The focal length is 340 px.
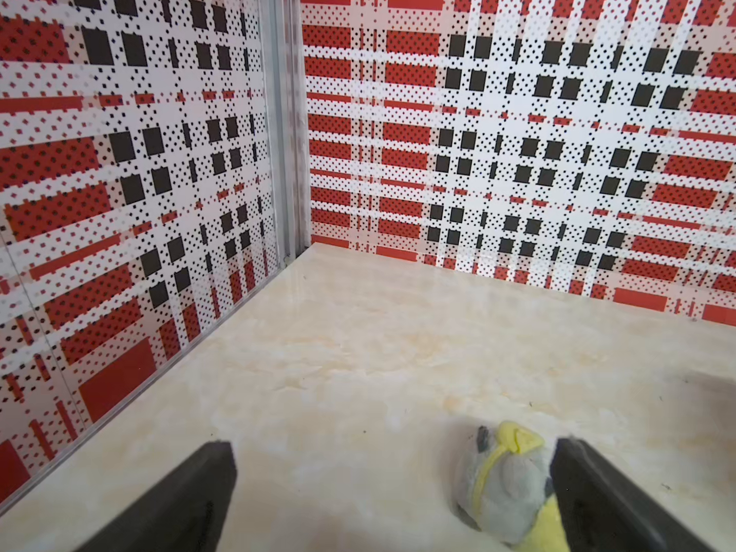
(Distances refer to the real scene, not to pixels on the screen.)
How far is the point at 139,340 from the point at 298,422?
191mm

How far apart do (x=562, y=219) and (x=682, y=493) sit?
12.68 inches

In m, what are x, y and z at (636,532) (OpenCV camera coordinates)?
(0.052, 0.047, 0.065)

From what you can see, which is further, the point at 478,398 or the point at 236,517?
the point at 478,398

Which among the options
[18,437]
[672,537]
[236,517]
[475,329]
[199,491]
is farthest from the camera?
[475,329]

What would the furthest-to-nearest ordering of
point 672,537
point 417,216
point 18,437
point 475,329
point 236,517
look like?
1. point 417,216
2. point 475,329
3. point 18,437
4. point 236,517
5. point 672,537

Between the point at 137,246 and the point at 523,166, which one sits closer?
the point at 137,246

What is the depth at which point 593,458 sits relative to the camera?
8.2cm

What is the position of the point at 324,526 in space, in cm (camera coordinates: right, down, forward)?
(-2.5, 14.0, 21.4)

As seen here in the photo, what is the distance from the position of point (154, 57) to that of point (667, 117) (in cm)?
54.1

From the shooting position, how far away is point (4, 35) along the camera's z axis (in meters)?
0.215

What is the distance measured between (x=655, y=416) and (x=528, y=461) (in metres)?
0.193

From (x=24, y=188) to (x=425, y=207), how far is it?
41.8 centimetres

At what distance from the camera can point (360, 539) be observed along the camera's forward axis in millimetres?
208

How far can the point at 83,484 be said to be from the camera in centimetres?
23.5

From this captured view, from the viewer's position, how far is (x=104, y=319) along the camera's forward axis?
31.6 centimetres

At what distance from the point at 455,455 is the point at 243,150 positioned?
1.308ft

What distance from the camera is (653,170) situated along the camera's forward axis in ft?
1.325

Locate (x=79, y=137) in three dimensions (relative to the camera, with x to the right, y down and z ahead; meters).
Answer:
(-0.213, -0.096, 0.266)

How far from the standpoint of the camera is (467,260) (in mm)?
530

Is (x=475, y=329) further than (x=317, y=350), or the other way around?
(x=475, y=329)

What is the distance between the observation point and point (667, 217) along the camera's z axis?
1.389 ft

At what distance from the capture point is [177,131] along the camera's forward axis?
0.346 meters
